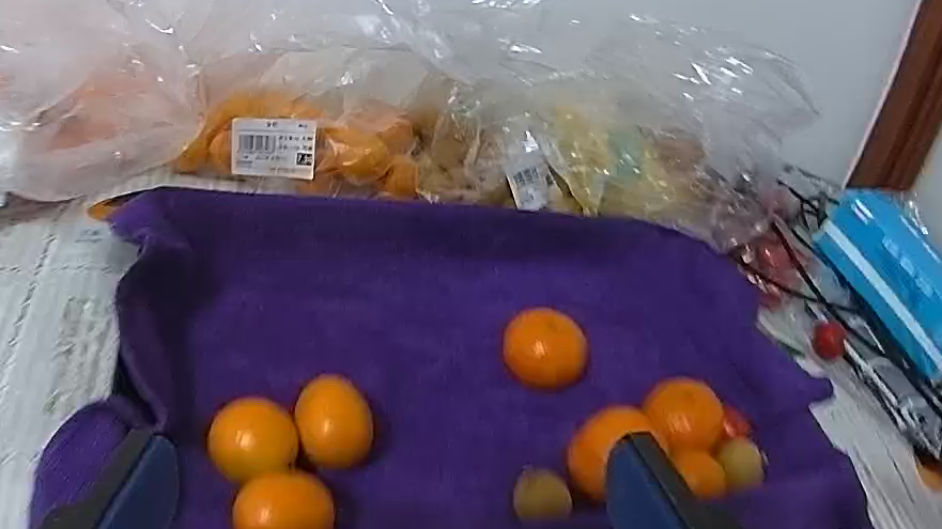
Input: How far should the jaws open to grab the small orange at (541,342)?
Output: about 4.2cm
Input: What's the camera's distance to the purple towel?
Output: about 33.4cm
